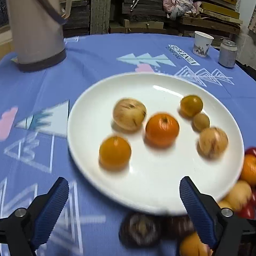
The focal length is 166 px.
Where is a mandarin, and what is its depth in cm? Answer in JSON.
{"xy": [162, 129], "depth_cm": 20.1}
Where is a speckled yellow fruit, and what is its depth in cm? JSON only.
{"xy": [129, 114], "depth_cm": 21.9}
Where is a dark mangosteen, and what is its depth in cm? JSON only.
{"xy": [140, 229], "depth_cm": 14.0}
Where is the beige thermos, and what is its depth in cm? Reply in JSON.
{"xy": [34, 13], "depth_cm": 27.5}
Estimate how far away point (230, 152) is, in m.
0.21
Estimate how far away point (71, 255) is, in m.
0.13
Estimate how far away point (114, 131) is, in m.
0.24
